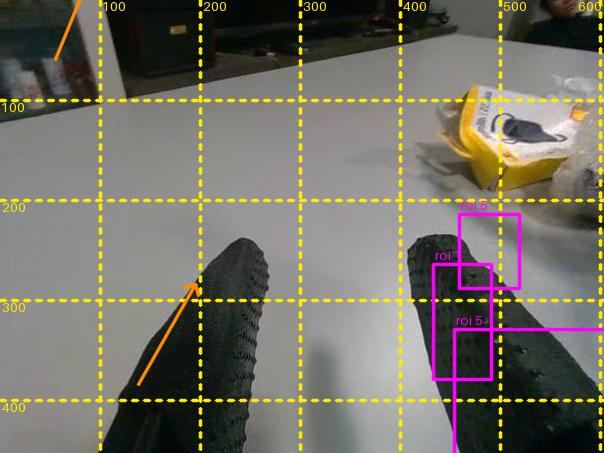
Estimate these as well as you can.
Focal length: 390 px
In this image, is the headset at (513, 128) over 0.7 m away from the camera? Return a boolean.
False

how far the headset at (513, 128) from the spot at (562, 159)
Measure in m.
0.061 m

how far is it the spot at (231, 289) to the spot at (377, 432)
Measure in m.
0.121 m

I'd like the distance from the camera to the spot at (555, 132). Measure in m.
0.390 m

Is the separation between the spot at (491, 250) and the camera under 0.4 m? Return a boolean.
True

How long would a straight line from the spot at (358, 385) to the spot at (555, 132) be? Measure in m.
0.355 m

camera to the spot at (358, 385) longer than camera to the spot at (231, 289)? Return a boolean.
True

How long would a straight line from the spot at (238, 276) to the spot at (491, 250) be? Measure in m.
0.238 m

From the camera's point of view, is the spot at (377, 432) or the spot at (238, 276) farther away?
The spot at (377, 432)

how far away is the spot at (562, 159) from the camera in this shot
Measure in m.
0.333 m

